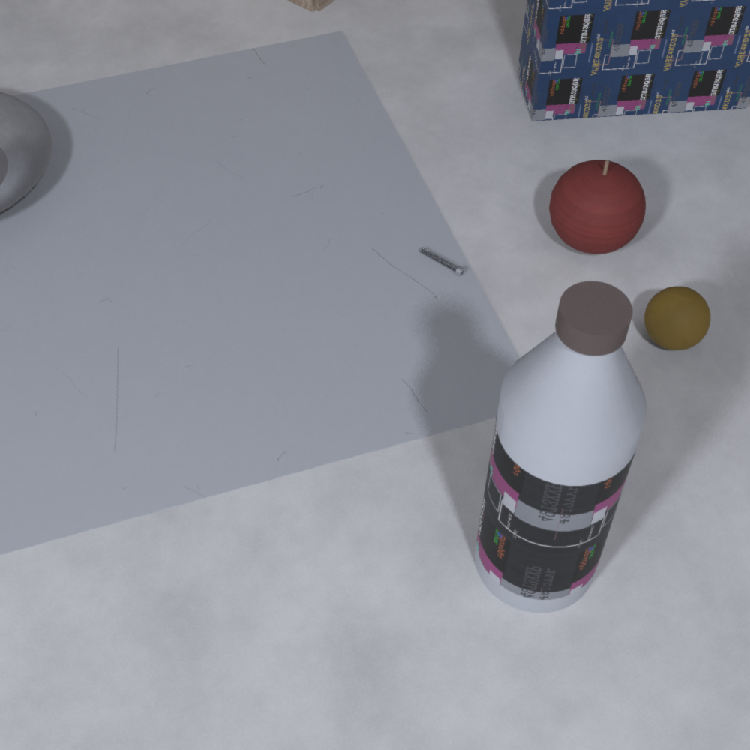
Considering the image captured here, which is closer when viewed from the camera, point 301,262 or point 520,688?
point 520,688

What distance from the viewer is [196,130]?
33.96 inches

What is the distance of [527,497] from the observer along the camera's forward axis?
0.548 metres

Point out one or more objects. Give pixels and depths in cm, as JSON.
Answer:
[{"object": "bottle", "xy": [560, 454], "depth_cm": 51.5}]

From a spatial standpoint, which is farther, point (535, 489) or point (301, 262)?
point (301, 262)

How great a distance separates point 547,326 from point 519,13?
333 mm

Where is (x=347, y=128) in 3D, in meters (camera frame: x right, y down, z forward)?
(-0.020, -0.180, 0.866)

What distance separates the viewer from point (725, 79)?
86.4 cm

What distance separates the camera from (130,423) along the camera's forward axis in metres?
0.699

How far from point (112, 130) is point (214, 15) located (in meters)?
0.156

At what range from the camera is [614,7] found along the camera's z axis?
2.637ft

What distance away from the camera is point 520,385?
20.54 inches

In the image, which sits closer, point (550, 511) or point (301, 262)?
point (550, 511)

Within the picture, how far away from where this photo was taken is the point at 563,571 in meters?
0.594

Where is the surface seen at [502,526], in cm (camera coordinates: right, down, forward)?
(6.2, 7.5, 58.3)

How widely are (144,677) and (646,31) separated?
544 millimetres

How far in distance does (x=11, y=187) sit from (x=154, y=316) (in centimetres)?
15.1

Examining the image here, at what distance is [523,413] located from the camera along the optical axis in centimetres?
51.9
